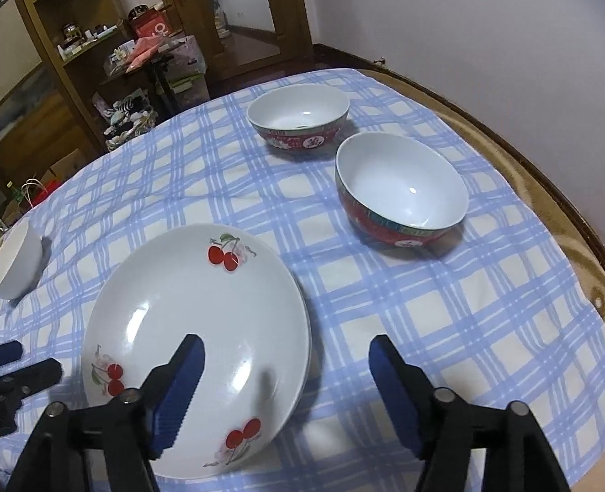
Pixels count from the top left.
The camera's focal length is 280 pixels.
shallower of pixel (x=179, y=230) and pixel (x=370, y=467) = pixel (x=370, y=467)
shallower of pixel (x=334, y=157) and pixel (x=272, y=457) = pixel (x=272, y=457)
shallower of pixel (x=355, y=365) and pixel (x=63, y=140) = pixel (x=355, y=365)
